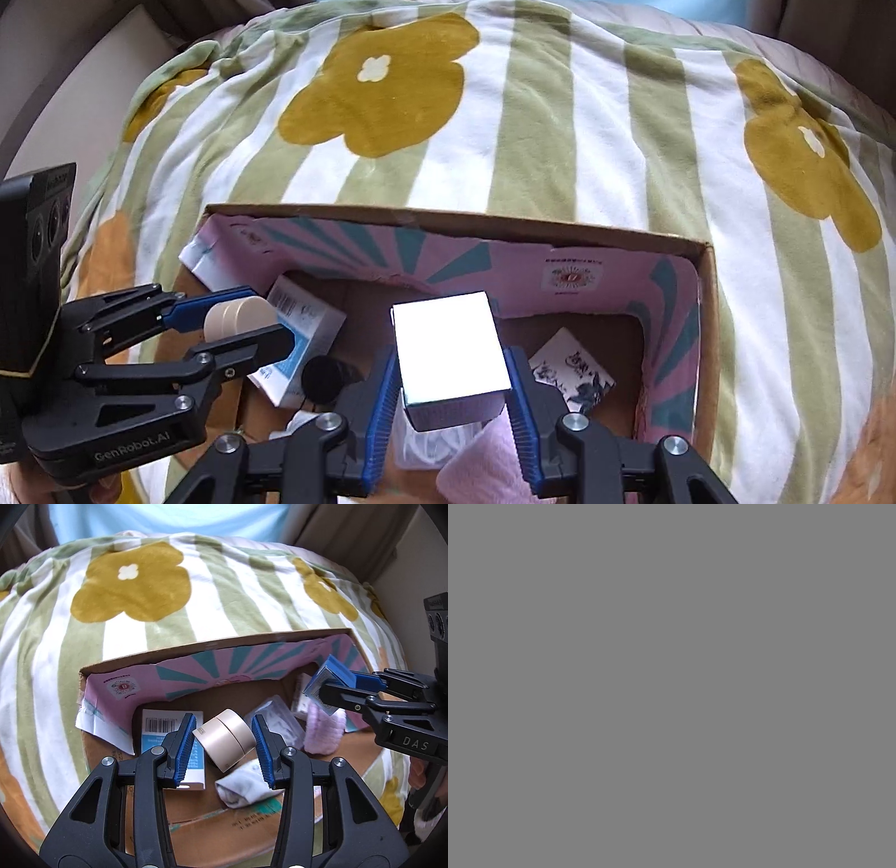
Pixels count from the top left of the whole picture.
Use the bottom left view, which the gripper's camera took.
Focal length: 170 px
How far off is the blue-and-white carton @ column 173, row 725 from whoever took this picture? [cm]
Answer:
around 16.3 cm
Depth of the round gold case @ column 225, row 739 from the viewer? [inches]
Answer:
around 3.9 in
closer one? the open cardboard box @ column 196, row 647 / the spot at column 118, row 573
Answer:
the open cardboard box @ column 196, row 647
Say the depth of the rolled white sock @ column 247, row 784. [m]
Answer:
around 0.138 m
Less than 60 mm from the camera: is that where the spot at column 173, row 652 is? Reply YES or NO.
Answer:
NO
